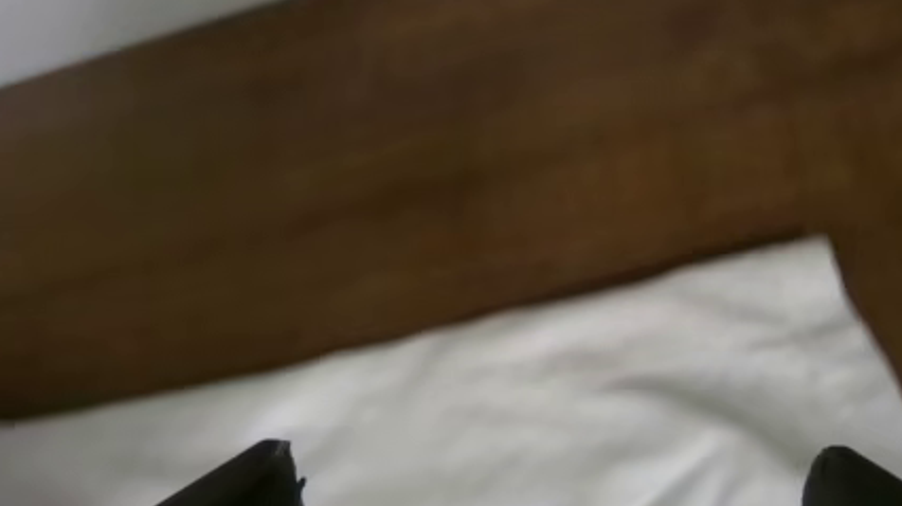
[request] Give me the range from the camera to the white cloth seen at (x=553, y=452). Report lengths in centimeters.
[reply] 22.9 cm
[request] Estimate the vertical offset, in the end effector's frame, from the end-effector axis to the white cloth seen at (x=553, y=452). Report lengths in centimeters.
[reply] down: 9.3 cm
